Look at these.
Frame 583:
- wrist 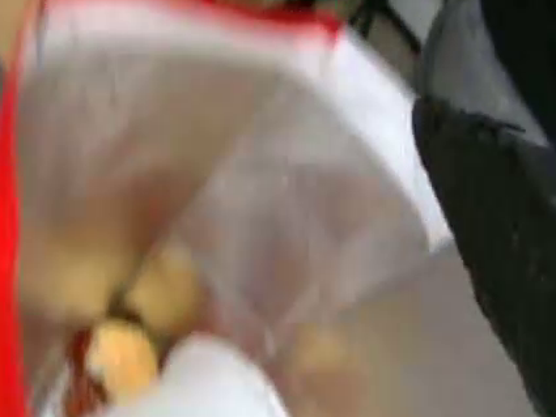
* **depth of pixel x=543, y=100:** 83.7 cm
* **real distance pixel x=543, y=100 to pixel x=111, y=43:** 70.6 cm
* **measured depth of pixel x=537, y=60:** 83.9 cm
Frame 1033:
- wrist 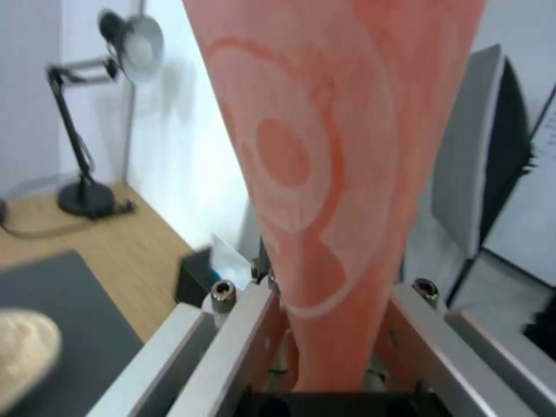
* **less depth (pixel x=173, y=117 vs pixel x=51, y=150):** Pixel x=173, y=117
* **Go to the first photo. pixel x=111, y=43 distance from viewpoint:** 24.5 cm
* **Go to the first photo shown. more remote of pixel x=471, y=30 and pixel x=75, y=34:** Pixel x=471, y=30
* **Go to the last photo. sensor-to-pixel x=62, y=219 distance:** 75.7 cm
